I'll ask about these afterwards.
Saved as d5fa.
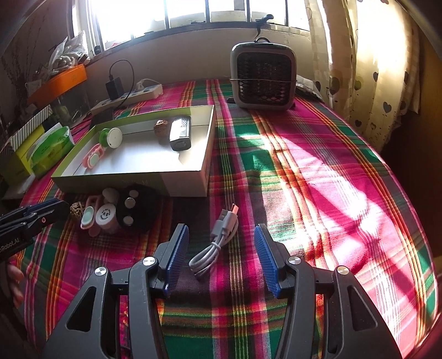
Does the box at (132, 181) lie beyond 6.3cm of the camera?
yes
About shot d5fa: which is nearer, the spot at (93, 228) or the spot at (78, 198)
That would be the spot at (93, 228).
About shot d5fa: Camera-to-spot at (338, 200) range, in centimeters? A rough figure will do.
It's roughly 15cm from the lens.
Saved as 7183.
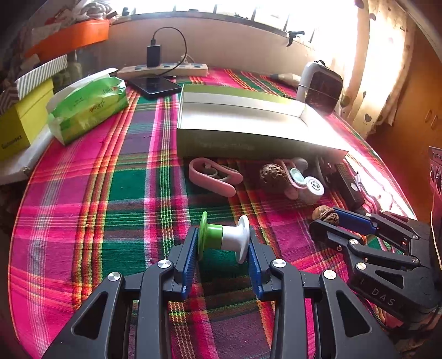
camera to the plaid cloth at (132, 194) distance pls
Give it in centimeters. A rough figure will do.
Close to 14cm.
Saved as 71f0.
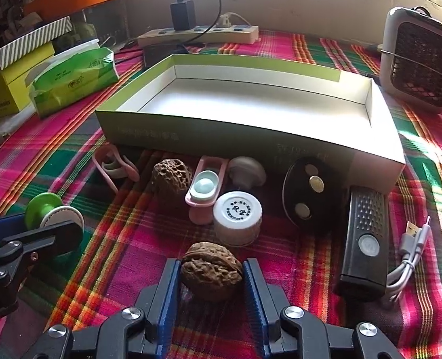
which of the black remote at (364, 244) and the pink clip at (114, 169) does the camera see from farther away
The pink clip is further.
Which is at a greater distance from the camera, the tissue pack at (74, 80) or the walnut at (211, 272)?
I'd go with the tissue pack.
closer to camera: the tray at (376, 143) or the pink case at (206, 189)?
The pink case is closest.
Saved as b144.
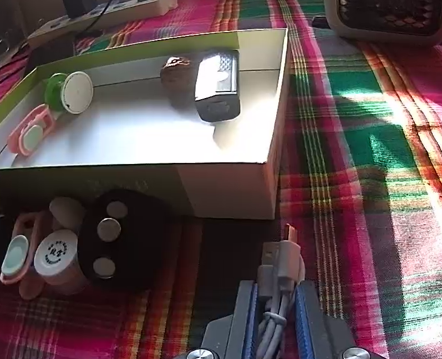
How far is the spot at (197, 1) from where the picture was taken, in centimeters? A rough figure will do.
Estimated at 46cm.
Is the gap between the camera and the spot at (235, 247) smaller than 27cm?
yes
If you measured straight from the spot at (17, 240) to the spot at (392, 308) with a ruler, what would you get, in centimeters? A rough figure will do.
Looks like 18cm.
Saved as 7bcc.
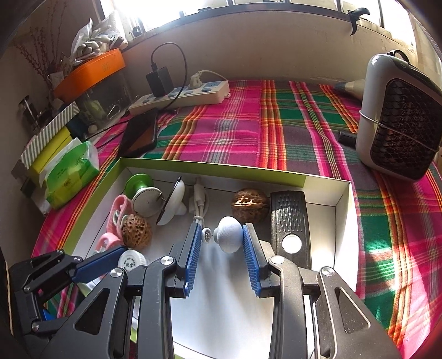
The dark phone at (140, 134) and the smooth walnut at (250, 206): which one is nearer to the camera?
the smooth walnut
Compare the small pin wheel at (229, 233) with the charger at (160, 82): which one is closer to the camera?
The small pin wheel.
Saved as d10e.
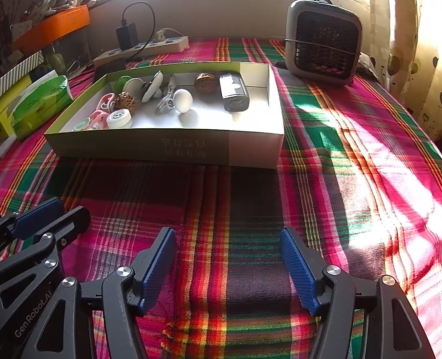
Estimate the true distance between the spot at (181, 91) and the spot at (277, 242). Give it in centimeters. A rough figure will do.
Estimated: 17cm.
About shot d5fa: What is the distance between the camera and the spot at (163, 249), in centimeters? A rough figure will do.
About 8cm.
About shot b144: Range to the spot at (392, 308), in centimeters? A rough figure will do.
Maybe 11cm.
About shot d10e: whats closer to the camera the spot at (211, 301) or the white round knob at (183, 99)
Pretty sure it's the spot at (211, 301).
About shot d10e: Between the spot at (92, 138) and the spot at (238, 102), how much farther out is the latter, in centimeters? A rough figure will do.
Roughly 4cm farther from the camera.
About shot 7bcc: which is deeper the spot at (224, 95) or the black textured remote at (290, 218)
Looks like the spot at (224, 95).
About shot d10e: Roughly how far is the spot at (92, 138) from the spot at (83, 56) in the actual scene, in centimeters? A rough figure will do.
Looks like 58cm.
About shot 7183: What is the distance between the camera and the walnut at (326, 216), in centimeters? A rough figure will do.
About 13cm from the camera.
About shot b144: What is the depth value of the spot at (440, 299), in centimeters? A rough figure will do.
Approximately 11cm.
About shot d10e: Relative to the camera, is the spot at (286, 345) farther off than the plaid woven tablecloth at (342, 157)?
no
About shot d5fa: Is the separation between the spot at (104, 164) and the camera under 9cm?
no
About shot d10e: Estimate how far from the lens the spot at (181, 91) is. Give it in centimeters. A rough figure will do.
Maybe 20cm.
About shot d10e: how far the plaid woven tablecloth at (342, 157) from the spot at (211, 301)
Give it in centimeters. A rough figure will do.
Around 16cm, point to point.
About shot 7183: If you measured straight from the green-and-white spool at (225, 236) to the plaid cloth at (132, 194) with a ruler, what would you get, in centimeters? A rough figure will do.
~9cm
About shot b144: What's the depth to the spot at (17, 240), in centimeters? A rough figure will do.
Maybe 15cm.
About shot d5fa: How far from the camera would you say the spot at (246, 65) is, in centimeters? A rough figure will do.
I'd say 23cm.
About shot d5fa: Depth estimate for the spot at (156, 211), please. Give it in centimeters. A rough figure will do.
Somewhere near 16cm.
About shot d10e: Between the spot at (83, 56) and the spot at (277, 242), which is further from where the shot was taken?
Farther: the spot at (83, 56)
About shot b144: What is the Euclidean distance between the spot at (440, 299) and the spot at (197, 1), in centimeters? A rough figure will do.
The distance is about 49cm.
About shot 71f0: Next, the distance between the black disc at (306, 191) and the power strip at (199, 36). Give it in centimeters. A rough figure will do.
Around 43cm, point to point.
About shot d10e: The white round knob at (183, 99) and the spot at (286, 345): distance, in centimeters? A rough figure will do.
Somewhere around 22cm.
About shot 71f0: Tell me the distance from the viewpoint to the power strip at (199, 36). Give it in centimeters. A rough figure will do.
The depth is 44cm.
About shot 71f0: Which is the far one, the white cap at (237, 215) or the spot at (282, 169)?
I'd go with the spot at (282, 169).
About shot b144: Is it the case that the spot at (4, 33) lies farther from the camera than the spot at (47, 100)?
yes
